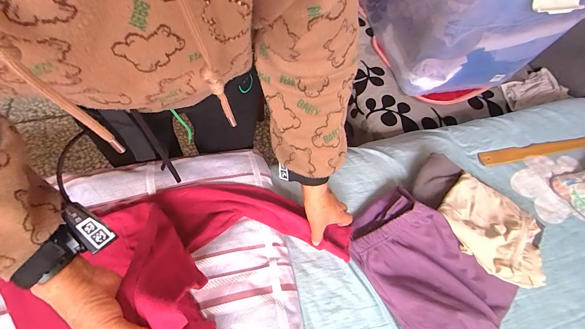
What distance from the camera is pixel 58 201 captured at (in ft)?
1.08

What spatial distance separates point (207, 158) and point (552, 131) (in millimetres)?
811

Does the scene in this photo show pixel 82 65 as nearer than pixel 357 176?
Yes

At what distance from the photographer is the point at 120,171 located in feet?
1.86

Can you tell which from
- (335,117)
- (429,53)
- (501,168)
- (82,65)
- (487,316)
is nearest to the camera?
(82,65)

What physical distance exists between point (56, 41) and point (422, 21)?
30.34 inches

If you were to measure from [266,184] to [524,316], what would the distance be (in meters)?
0.55

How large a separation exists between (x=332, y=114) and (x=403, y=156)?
379mm

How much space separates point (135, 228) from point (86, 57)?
0.38 meters

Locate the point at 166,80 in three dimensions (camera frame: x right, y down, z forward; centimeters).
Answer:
(-11.5, -7.7, 25.4)

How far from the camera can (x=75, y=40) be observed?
18.4 cm

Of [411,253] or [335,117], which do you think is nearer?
[335,117]

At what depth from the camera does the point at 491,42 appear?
0.71m

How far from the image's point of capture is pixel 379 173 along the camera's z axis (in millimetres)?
659

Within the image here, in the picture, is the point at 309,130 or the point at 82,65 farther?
the point at 309,130

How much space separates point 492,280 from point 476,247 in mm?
65

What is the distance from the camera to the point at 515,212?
1.819 feet

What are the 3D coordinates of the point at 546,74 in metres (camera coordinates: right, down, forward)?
(0.789, -0.279, 0.867)

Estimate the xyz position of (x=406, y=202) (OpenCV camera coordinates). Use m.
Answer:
(0.228, 0.077, 0.561)

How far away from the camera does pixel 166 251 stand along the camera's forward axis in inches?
16.38

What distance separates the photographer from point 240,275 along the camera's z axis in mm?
498

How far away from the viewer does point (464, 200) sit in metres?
0.56

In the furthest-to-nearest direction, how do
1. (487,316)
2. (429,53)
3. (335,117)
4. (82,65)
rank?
1. (429,53)
2. (487,316)
3. (335,117)
4. (82,65)
